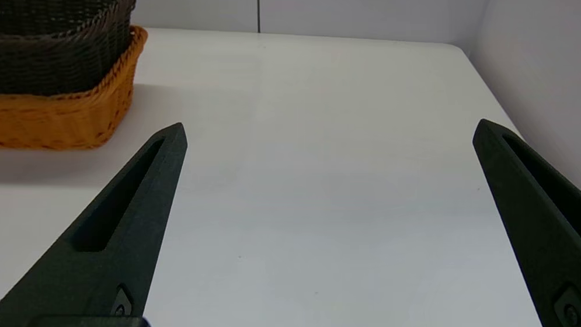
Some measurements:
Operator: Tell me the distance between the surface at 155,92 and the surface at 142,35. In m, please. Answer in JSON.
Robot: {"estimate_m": 0.08}
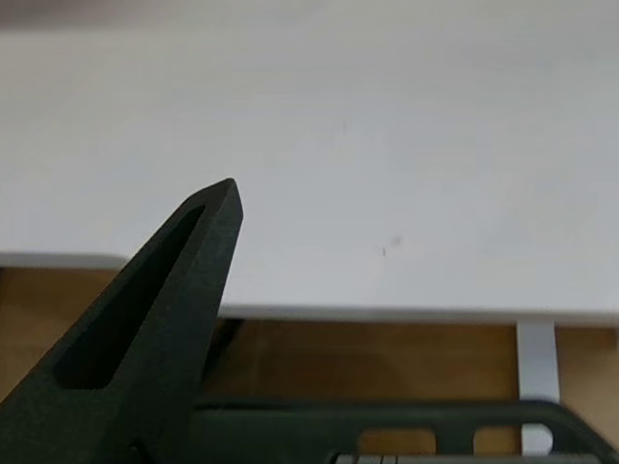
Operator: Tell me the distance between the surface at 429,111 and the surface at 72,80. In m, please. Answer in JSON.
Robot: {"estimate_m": 0.21}
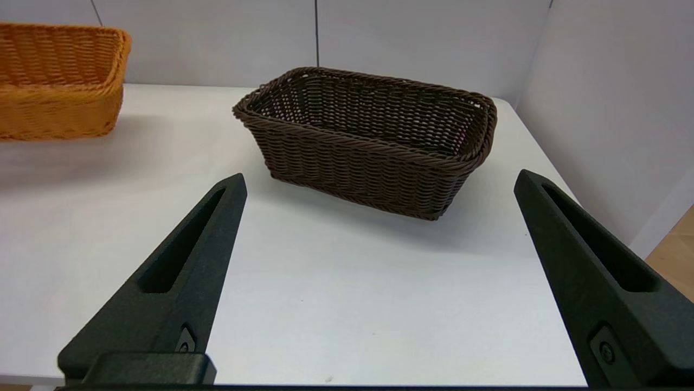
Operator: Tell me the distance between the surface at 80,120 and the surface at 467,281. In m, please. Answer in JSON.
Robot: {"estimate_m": 0.52}
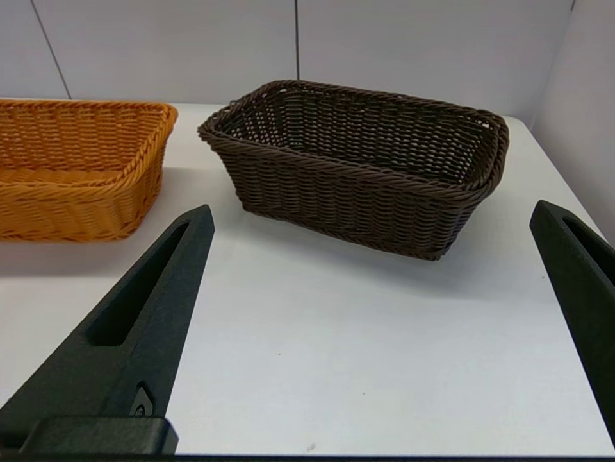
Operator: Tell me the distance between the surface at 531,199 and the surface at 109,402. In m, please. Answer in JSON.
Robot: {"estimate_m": 0.49}
